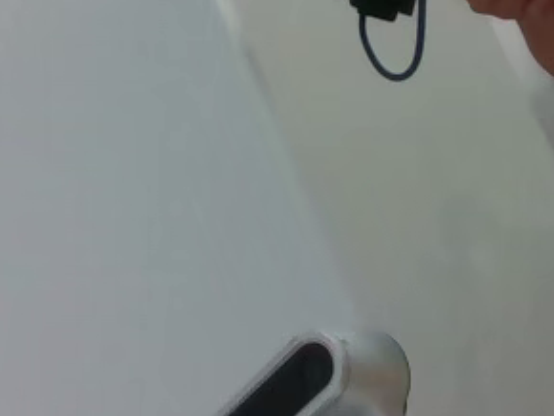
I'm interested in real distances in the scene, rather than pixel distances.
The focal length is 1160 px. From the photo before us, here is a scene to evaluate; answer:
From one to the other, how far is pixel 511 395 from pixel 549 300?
0.155m

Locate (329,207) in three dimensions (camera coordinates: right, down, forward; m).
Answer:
(0.080, -0.001, 1.763)

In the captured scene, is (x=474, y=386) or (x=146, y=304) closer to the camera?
(x=146, y=304)

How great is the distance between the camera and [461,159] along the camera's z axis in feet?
5.886

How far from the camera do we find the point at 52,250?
79.8 centimetres

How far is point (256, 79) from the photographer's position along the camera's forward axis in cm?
80.3

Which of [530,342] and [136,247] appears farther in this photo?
[530,342]

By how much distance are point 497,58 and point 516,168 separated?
0.184 meters

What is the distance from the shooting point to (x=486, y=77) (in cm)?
183.1

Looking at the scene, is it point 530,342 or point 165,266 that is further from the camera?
point 530,342

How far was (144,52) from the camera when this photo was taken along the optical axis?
80.8 cm

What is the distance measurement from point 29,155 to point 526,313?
110.7 cm

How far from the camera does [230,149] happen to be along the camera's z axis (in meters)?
0.796

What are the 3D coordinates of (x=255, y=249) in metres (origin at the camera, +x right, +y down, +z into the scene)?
(-0.015, 0.028, 0.788)

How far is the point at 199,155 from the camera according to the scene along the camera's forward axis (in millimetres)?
797

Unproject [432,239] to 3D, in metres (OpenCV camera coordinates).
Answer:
(0.236, 0.048, 1.761)

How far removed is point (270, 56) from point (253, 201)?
3.465 ft

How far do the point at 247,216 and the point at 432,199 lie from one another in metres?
1.018

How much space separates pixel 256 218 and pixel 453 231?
1016 mm

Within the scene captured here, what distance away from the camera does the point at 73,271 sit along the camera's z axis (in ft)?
2.610

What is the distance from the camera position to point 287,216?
0.788 metres
